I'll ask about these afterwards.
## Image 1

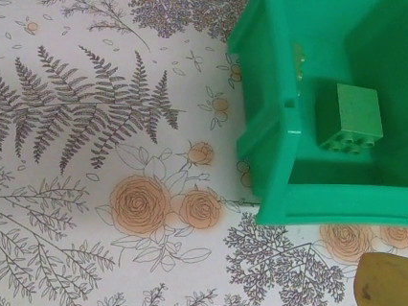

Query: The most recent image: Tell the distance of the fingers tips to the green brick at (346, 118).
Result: roughly 215 mm
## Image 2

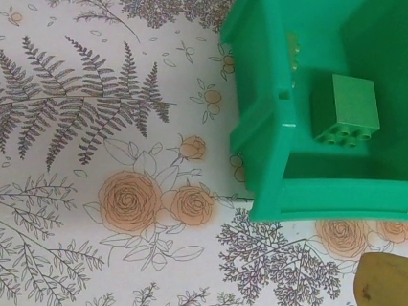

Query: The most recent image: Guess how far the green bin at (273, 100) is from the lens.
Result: About 195 mm from the camera.
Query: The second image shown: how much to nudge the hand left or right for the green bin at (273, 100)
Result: Approximately 56 mm right.
